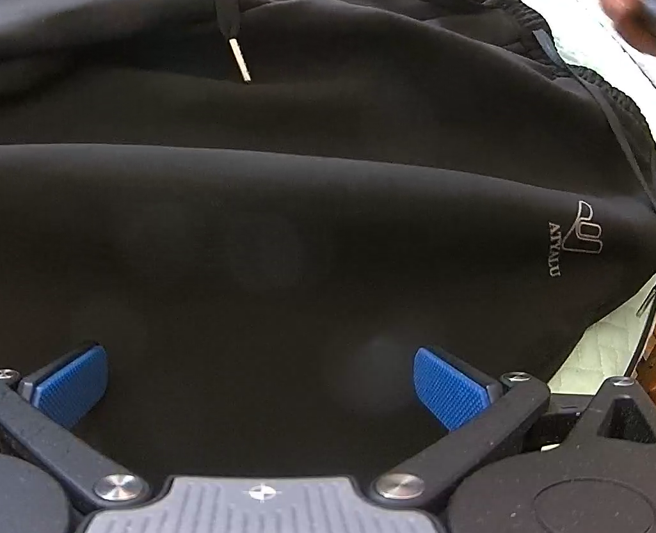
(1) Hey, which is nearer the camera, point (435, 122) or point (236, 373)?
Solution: Point (236, 373)
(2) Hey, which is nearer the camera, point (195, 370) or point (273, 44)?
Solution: Point (195, 370)
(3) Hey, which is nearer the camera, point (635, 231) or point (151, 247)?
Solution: Point (151, 247)
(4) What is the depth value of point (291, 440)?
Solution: About 14.4 centimeters
